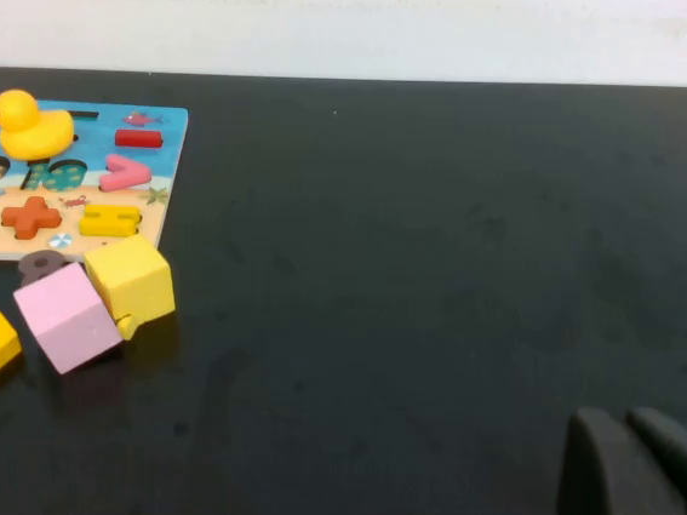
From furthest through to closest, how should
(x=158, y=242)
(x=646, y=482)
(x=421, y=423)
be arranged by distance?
(x=158, y=242) > (x=421, y=423) > (x=646, y=482)

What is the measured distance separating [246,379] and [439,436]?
0.324 ft

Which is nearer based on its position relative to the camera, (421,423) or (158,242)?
(421,423)

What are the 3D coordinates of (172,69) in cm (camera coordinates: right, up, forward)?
(-14.5, 15.9, 61.8)

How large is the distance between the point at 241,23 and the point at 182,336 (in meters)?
0.314

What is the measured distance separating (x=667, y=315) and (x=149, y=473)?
0.297 meters

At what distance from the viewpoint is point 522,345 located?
0.401 m

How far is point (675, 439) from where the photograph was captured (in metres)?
0.101

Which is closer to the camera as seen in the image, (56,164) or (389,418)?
(389,418)

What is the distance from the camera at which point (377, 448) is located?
13.56 inches

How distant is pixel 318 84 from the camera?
59.6 cm

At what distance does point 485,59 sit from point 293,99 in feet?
0.550

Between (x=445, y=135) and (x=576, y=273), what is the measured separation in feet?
0.521

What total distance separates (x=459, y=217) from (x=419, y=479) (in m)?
0.197

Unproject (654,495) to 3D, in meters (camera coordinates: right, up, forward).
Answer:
(0.036, -0.027, 0.087)

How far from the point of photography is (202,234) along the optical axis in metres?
0.447

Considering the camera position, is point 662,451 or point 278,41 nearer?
point 662,451

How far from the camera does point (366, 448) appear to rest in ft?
1.128

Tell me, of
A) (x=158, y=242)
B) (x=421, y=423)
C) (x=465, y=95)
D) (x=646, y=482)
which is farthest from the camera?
(x=465, y=95)

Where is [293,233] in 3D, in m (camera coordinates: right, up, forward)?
(-0.031, 0.015, 0.455)

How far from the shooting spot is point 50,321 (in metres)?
0.345

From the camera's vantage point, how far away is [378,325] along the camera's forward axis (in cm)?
40.3

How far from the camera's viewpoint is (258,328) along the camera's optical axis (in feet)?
1.293
